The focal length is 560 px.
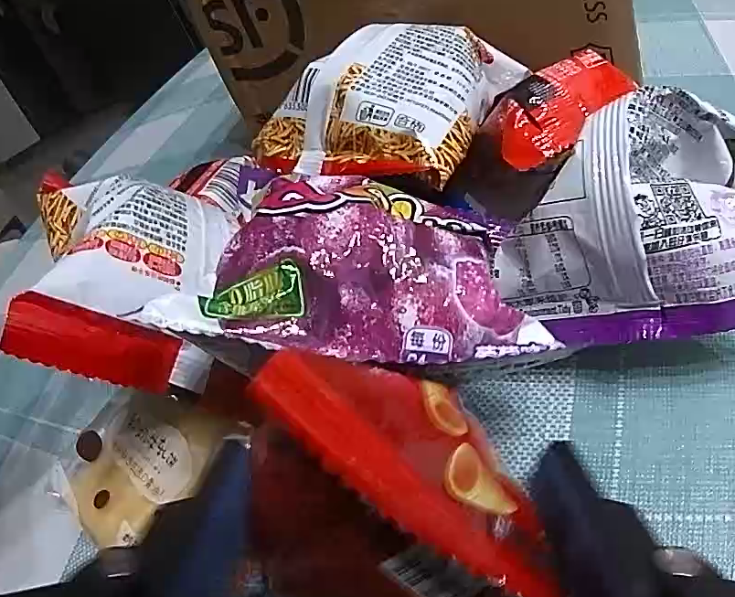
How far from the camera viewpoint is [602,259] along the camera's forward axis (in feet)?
0.413

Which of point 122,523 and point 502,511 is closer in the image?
point 502,511

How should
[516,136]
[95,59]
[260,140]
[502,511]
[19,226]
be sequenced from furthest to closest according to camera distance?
[95,59], [19,226], [260,140], [516,136], [502,511]

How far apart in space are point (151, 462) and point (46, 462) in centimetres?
9.3

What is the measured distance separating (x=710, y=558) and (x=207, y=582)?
106mm

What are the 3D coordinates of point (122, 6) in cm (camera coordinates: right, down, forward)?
(-108.1, -127.6, 205.9)

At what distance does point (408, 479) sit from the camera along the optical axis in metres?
0.080

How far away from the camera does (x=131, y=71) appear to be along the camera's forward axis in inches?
92.38

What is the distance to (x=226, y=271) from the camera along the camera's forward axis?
130 millimetres

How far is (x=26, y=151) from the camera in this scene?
2.939 meters

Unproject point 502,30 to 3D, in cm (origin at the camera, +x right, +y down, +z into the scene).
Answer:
(5.6, -11.5, 21.6)

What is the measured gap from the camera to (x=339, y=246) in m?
0.124

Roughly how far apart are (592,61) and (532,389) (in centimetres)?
11.1

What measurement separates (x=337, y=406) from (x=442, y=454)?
0.021 m

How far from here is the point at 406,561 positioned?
0.282 ft

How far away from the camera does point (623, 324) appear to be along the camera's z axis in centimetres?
13.0

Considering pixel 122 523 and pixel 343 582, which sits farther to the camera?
pixel 122 523

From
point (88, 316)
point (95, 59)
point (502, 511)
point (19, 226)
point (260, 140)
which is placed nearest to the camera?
point (502, 511)

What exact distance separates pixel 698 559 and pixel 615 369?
0.083 meters

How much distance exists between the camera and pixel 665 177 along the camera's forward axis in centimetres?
12.2

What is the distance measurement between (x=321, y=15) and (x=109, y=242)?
15.8 centimetres

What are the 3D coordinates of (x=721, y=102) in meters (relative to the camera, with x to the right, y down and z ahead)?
(0.160, -0.091, 0.209)
